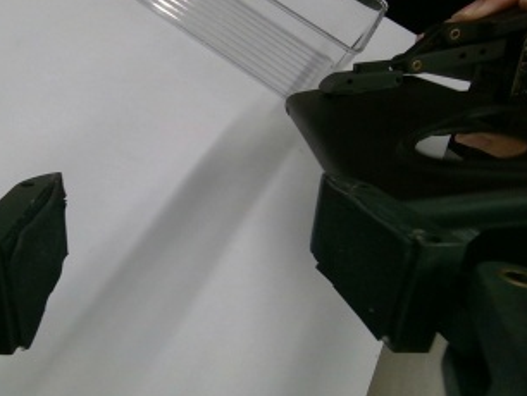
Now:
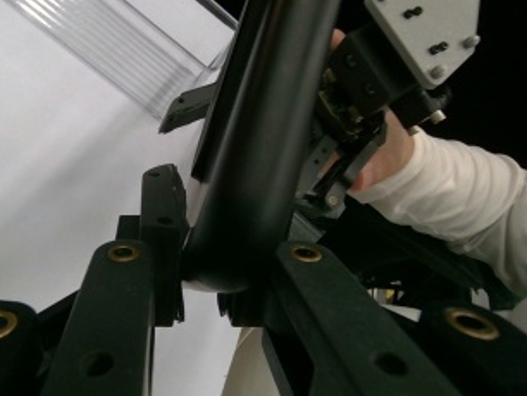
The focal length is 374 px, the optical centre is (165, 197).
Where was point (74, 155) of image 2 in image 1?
[221, 143]
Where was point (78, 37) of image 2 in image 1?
[219, 35]
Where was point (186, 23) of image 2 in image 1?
[323, 8]
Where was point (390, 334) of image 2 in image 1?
on the gripper
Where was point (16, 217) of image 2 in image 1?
[174, 197]
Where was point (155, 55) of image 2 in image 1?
[293, 45]
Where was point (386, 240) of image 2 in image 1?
out of view
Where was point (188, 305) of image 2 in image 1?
hidden
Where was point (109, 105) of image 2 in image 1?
[250, 96]
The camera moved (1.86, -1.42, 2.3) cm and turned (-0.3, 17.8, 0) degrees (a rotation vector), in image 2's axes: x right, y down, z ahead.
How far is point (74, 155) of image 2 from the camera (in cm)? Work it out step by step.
In image 1: (221, 143)
Lens distortion: small
With the camera's turn undone = (221, 143) rotated by (0.3, -17.8, 0) degrees = (104, 141)
Parallax in x = 104 − 74 = 30 px
Pixels from centre = 104 − 165 = -61 px
Depth = (focal length × move right − pixels from centre × move ahead) / parallax = (374 × 1.86 − (-61) × 2.3) / 30 = (695.64 − (-140.3)) / 30 = 835.94 / 30 = 27.9 cm
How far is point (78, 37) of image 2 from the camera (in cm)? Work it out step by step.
In image 1: (219, 35)
Lens distortion: small
With the camera's turn undone = (219, 35) rotated by (0.3, -17.8, 0) degrees = (102, 32)
Parallax in x = 102 − 78 = 24 px
Pixels from centre = 102 − 165 = -63 px
Depth = (focal length × move right − pixels from centre × move ahead) / parallax = (374 × 1.86 − (-63) × 2.3) / 24 = (695.64 − (-144.9)) / 24 = 840.54 / 24 = 35.0 cm
